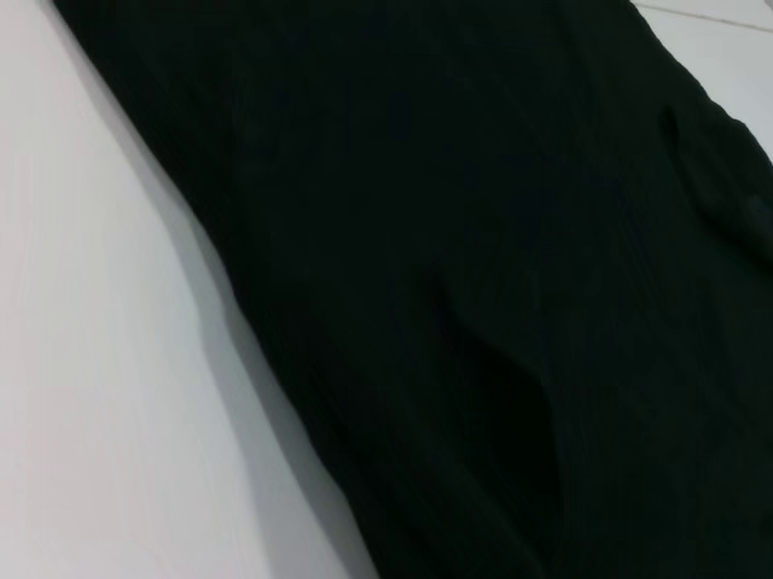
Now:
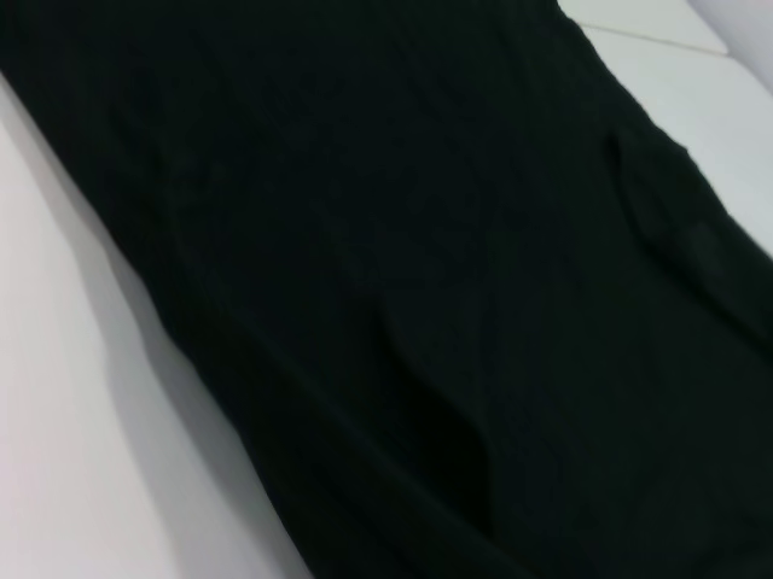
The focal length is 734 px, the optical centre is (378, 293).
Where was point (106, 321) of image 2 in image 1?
[191, 283]
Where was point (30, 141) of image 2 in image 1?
[116, 120]
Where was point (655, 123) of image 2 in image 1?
[713, 99]
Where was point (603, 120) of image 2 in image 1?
[659, 96]
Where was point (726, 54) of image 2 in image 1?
out of view
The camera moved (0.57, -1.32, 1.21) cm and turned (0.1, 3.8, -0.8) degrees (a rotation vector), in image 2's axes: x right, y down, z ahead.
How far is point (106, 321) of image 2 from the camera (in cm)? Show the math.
Match in image 1: (191, 283)
Lens distortion: small
With the camera's turn undone = (191, 283) rotated by (-0.1, -3.8, 0.8) degrees = (138, 281)
Disparity in y = 281 - 321 = -40 px
Pixels from centre = 281 - 293 = -12 px
Depth = (focal length * move down - pixels from centre * move ahead) / disparity = (734 * (-1.32) - (-12) * 1.21) / (-40) = (-968.88 - (-14.52)) / (-40) = -954.36 / (-40) = 23.9 cm
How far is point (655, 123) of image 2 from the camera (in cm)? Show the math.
Match in image 1: (713, 99)
Lens distortion: small
With the camera's turn undone = (713, 99) rotated by (-0.1, -3.8, 0.8) degrees = (658, 110)
Disparity in y = 110 - 123 = -13 px
Pixels from centre = 110 - 293 = -183 px
Depth = (focal length * move down - pixels from centre * move ahead) / disparity = (734 * (-1.32) - (-183) * 1.21) / (-13) = (-968.88 - (-221.43)) / (-13) = -747.45 / (-13) = 57.5 cm
